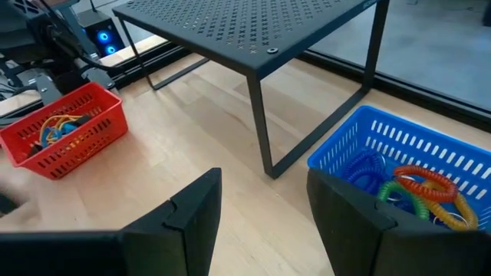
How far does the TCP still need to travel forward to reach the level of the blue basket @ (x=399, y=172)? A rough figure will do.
The blue basket @ (x=399, y=172) is 13 centimeters ahead.
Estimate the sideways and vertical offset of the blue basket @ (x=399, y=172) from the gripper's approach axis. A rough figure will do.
You'd move 15 centimeters right and 7 centimeters down.
